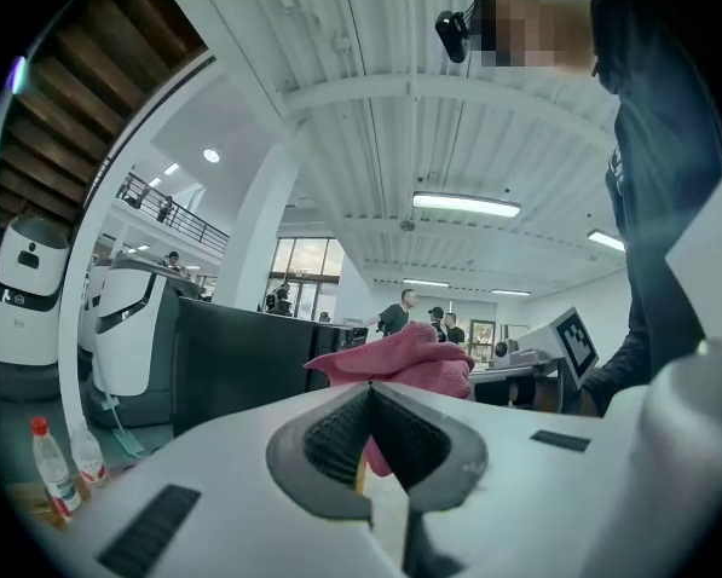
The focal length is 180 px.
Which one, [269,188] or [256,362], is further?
[269,188]

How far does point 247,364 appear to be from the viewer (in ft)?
0.890

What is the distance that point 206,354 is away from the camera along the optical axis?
0.955 feet

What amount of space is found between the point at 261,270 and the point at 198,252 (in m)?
6.376

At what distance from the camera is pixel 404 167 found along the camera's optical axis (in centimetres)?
172.9

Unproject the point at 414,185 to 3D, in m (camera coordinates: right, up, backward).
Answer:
(0.627, 1.237, -1.955)

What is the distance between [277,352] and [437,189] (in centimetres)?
235.9

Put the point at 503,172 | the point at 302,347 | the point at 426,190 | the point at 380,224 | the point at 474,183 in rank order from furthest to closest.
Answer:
1. the point at 380,224
2. the point at 426,190
3. the point at 474,183
4. the point at 503,172
5. the point at 302,347

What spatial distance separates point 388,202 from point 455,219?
102.5 cm

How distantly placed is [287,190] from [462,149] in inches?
64.46

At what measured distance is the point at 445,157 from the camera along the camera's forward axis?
1.476m

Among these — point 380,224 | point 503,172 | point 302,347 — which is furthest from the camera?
point 380,224

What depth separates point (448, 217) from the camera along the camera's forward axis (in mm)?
2402

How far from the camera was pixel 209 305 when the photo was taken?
299 millimetres

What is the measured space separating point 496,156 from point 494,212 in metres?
0.584

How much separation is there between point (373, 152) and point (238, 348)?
204.0 cm

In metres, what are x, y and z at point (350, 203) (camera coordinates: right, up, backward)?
(-0.164, 1.249, -2.526)

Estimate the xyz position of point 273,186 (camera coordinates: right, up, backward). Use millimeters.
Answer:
(-653, 762, -1190)

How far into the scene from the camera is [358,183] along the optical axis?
2097 mm

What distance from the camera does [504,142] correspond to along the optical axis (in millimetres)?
1085

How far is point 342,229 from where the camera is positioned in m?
2.897

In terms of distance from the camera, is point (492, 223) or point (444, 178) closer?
point (444, 178)

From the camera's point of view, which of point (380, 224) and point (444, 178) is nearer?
point (444, 178)
